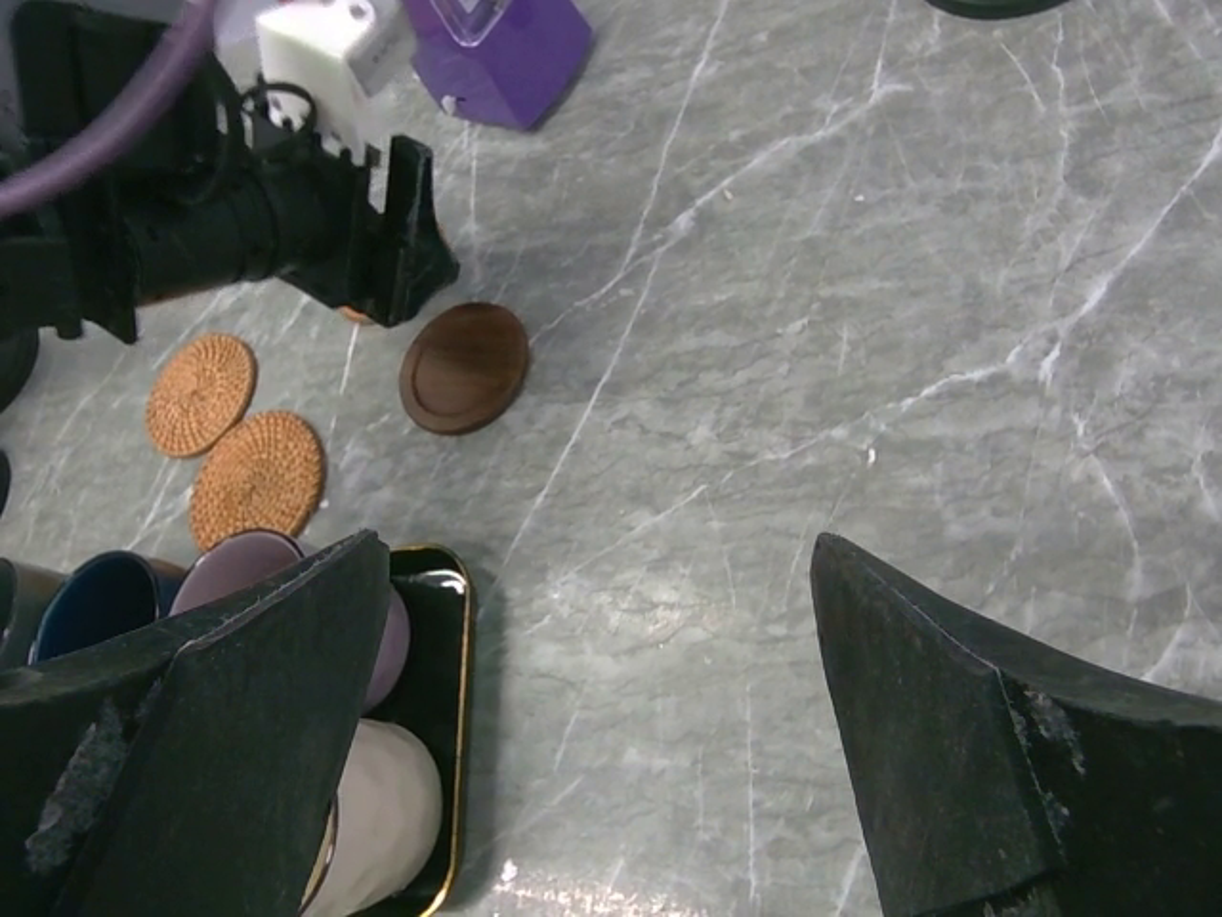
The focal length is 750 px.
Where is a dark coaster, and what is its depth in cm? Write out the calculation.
Position in the image: (468, 362)
Endpoints: (414, 420), (517, 318)
Apparent size = √((517 − 414)² + (420 − 318)²) = 145 px
True size ≈ 9.0 cm
Distance from the camera = focal length × true size / apparent size = 750 × 9.0 / 145 = 46.6 cm
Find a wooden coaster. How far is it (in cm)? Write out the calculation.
Position in the image: (201, 396)
Endpoints: (153, 441), (248, 346)
Apparent size = √((248 − 153)² + (441 − 346)²) = 134 px
True size ≈ 9.9 cm
Distance from the camera = focal length × true size / apparent size = 750 × 9.9 / 134 = 55.4 cm
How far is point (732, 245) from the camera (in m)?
0.434
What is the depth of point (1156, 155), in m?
0.367
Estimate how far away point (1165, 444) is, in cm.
32.3
